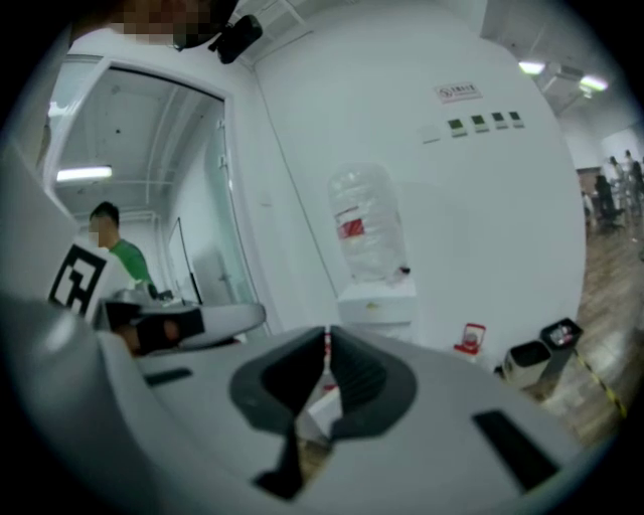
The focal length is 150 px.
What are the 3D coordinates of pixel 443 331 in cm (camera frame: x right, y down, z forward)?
(62.3, 39.6, 62.2)

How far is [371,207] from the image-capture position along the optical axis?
1.582 ft

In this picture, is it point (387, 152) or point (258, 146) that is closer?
point (387, 152)

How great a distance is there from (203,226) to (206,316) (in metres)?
2.064

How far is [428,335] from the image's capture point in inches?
26.05

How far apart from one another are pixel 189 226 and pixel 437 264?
2911mm

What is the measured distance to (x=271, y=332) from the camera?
2.637 feet

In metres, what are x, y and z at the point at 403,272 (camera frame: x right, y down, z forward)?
(0.330, 0.069, 0.589)

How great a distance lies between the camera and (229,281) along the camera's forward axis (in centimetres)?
135.3

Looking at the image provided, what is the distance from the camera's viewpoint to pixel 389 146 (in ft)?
1.986

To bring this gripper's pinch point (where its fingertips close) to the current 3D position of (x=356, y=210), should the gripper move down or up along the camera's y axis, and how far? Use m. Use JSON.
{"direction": "up", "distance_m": 0.208}

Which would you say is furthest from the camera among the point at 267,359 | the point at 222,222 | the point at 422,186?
the point at 222,222

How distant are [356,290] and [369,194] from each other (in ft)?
1.193

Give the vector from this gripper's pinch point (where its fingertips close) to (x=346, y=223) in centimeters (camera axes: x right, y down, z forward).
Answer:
(9.0, -16.9, 43.4)

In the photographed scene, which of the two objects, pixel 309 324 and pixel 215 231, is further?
pixel 215 231

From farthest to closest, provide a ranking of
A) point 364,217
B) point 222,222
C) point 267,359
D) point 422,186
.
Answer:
point 222,222 > point 422,186 > point 364,217 > point 267,359

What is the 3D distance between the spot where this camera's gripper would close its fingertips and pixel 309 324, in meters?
1.009

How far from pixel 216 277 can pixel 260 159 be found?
4.538 ft

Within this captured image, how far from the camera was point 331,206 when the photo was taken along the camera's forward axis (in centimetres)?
60.7

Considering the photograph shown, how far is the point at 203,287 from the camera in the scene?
1.928 meters

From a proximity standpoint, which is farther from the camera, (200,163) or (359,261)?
(200,163)

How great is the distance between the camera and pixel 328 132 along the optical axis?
0.719 meters

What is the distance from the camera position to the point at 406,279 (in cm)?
56.6

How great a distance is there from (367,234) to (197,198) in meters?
2.185

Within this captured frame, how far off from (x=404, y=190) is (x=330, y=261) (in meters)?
0.523

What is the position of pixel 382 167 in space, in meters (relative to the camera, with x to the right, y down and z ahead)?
(0.220, -0.328, 0.497)

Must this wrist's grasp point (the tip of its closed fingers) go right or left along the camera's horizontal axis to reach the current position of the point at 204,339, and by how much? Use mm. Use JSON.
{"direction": "left", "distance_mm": 73}
